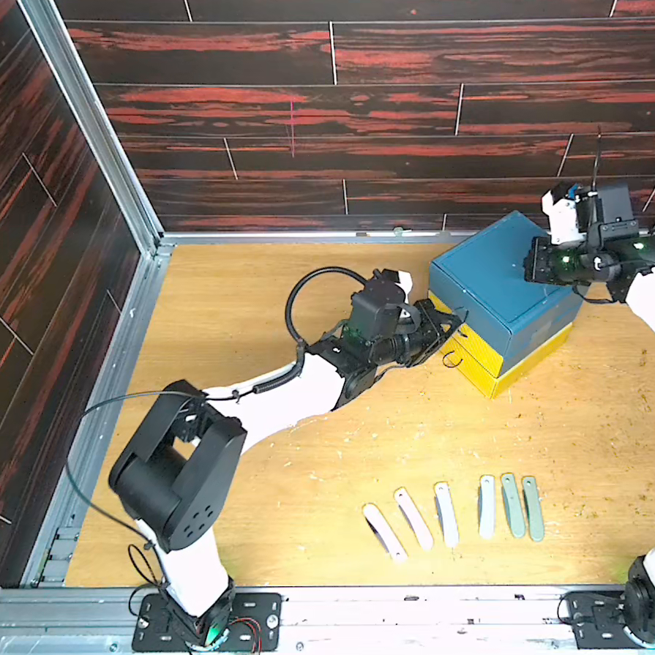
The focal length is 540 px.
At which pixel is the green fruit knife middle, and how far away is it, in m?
(510, 497), 0.859 m
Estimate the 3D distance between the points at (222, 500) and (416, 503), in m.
0.435
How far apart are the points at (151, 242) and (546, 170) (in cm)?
89.6
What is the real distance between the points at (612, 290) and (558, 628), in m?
0.489
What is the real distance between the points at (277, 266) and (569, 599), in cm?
81.7
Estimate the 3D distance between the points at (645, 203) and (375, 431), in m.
0.795
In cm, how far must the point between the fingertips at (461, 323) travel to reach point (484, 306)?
5.0
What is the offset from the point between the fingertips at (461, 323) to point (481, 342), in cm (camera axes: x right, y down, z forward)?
3.6, 3.4, 2.3
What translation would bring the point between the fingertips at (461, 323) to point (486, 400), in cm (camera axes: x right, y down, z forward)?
6.2, 14.7, 11.6
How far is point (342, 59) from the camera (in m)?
0.919
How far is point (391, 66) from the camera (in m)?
0.929
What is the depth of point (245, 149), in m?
1.073
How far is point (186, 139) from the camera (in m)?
1.061
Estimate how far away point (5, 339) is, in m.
0.804
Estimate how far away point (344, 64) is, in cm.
92.4
